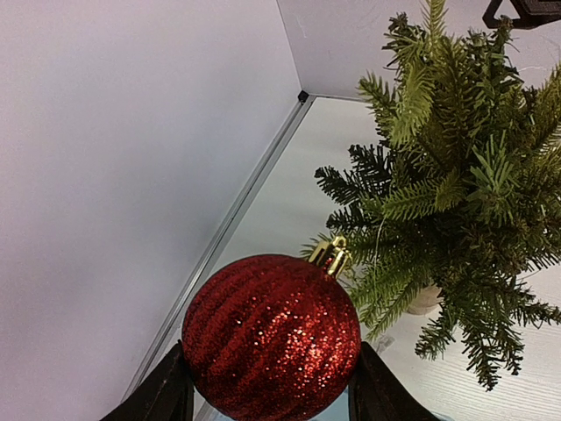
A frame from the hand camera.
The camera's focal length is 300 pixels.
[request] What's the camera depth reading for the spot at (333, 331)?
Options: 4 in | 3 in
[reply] 3 in
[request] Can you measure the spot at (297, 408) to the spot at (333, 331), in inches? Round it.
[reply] 1 in
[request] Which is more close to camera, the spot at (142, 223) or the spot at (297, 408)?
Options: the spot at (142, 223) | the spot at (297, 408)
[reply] the spot at (297, 408)
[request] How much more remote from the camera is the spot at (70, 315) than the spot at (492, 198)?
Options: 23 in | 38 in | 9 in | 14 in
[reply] 9 in
